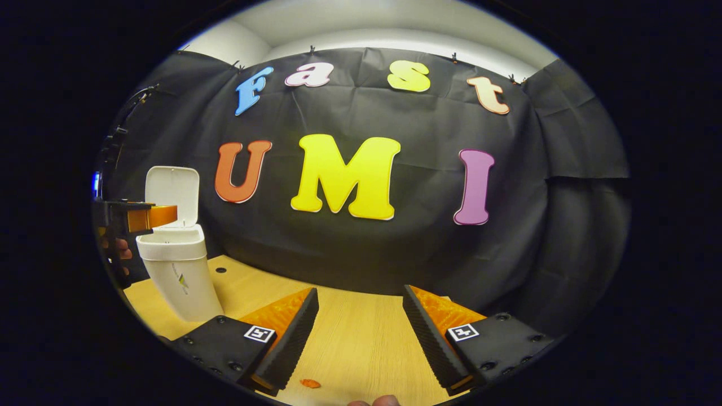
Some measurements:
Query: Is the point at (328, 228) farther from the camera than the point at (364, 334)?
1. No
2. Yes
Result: 2.
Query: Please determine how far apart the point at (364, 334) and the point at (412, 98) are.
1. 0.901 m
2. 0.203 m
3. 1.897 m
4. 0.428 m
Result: 1.
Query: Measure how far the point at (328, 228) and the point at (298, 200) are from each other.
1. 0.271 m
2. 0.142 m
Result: 2.
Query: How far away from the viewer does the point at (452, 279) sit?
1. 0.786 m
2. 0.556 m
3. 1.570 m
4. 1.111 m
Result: 2.
